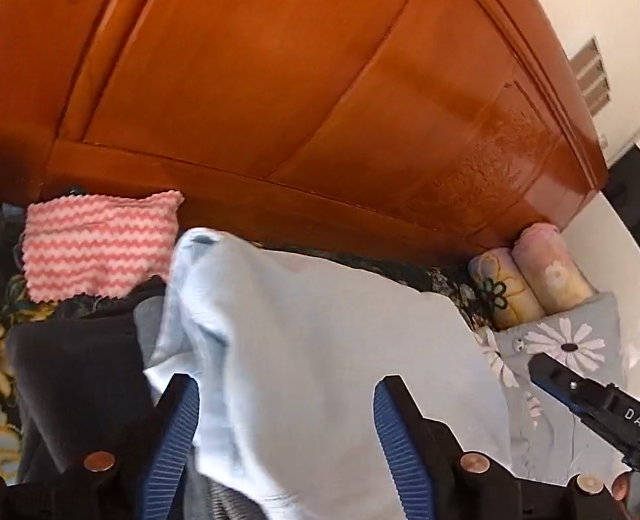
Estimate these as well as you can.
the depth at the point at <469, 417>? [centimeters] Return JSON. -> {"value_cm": 23.8}
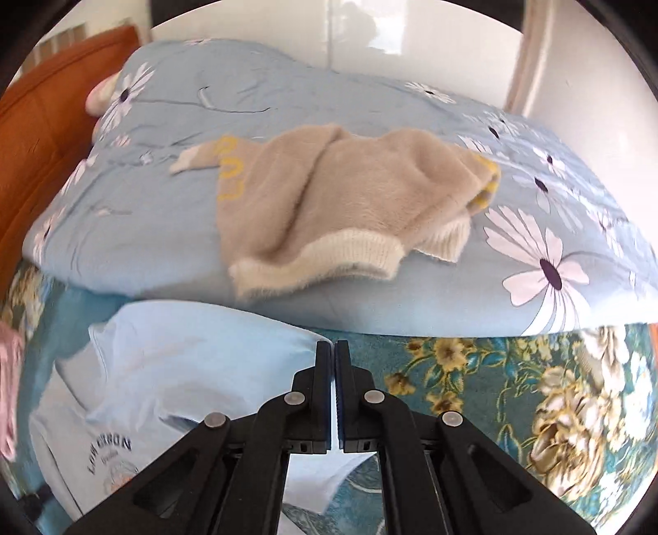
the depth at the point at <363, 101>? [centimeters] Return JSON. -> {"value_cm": 58.7}
